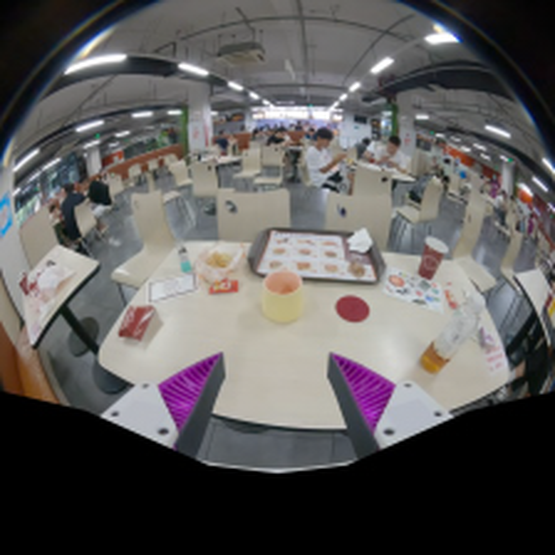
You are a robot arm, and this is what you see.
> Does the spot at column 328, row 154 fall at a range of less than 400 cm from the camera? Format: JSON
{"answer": true}
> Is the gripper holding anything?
No, its jaws are open and empty.
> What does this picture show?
A gripper with purple-lined jaws faces a table with a tray, cups and food packaging in a large, busy dining hall with many pale chairs.
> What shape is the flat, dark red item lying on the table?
It is round.
